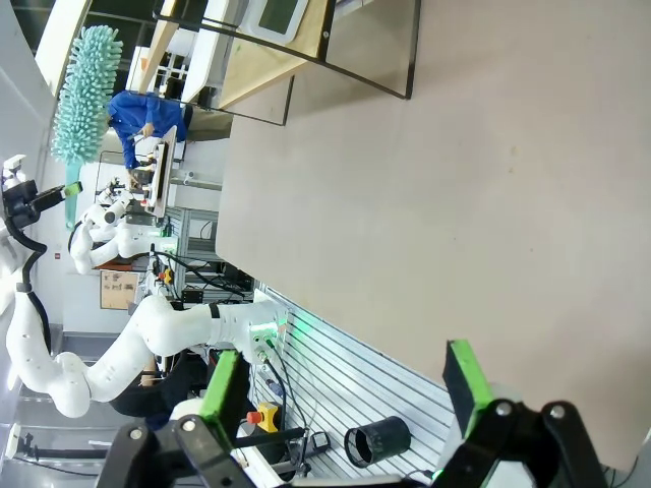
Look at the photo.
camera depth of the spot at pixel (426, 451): 0.586 meters
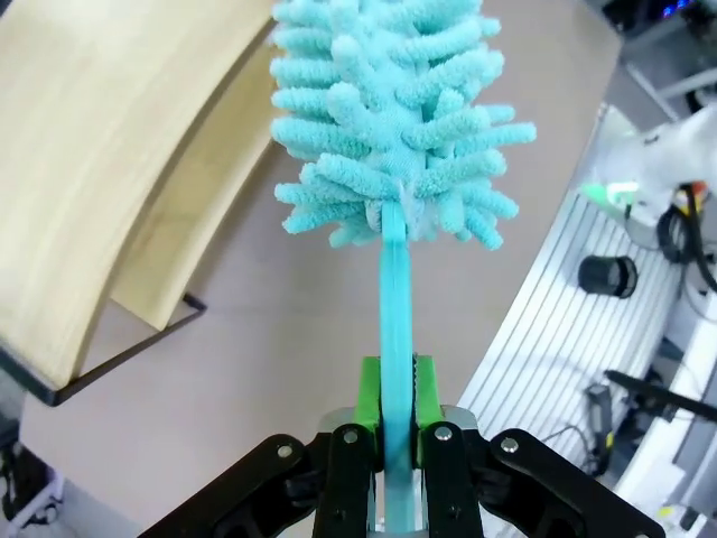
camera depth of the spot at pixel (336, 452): 0.097 meters
